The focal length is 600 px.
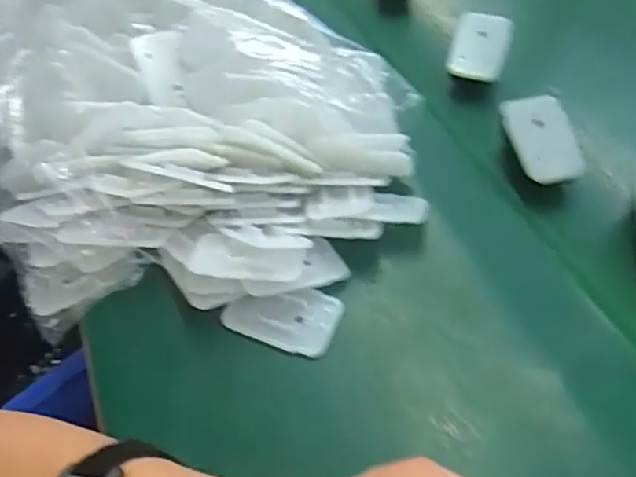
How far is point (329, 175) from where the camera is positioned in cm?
41.1

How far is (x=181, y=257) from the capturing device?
1.253 ft

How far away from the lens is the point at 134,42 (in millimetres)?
443

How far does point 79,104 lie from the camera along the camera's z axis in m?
0.412

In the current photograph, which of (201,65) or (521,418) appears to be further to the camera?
(201,65)

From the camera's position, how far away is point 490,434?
325 mm

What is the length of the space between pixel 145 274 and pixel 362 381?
156mm

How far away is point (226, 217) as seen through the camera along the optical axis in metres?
0.409

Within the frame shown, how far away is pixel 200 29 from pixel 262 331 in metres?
0.222

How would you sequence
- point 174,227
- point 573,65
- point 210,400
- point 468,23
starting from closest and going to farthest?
point 210,400
point 174,227
point 468,23
point 573,65

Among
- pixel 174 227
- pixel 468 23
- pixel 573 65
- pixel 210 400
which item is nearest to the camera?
pixel 210 400

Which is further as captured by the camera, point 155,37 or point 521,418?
point 155,37

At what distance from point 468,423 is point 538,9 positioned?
116.8 cm

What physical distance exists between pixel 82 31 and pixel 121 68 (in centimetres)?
4.6

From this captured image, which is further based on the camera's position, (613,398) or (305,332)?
(305,332)

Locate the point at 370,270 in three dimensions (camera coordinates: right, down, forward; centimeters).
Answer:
(3.4, 2.1, 39.2)

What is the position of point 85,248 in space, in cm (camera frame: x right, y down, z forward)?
(-14.7, 0.6, 38.7)

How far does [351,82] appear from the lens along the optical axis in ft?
1.351

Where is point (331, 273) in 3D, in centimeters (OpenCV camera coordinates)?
(0.9, 2.2, 38.9)

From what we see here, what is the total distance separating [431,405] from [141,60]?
0.313 meters

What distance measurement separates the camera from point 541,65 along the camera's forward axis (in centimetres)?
138.9

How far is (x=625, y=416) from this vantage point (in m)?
0.311

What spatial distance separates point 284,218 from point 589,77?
119.2 centimetres
